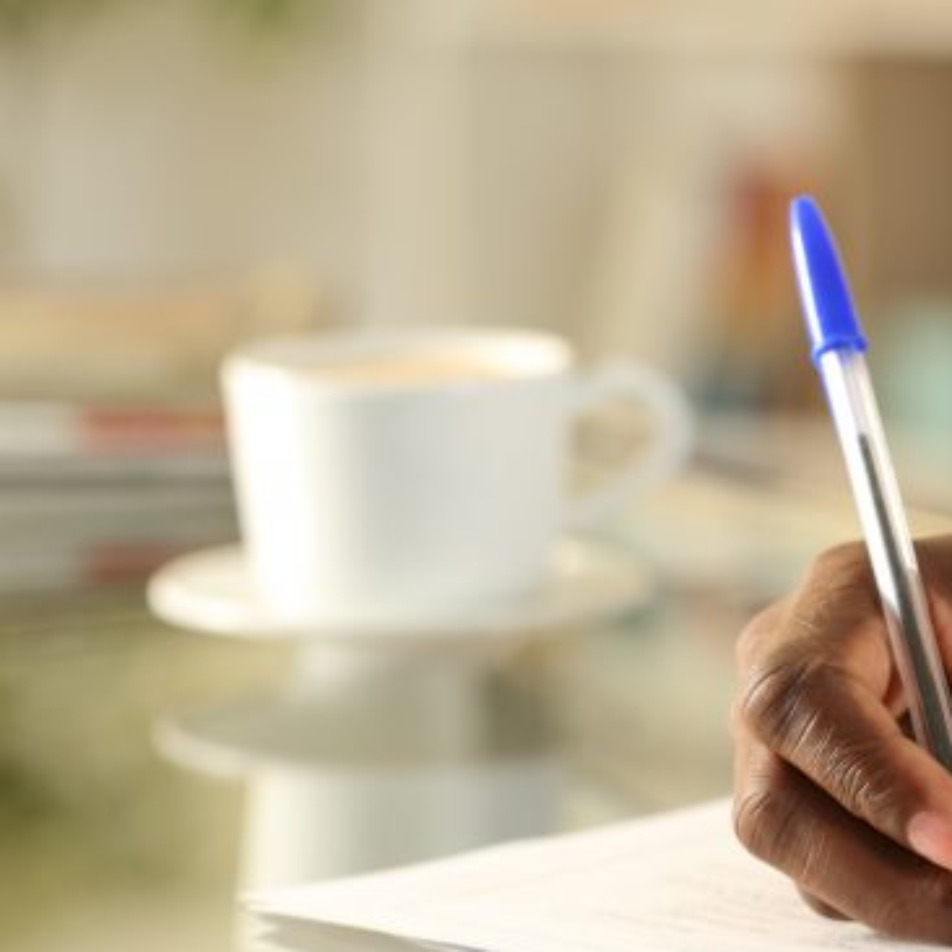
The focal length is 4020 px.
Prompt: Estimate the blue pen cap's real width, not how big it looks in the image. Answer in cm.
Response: 0.9cm

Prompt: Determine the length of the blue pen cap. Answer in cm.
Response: 3.0cm

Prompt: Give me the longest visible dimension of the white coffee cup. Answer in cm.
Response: 11.4cm

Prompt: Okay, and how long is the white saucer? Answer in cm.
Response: 12.5cm

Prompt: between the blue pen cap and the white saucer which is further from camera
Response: the white saucer

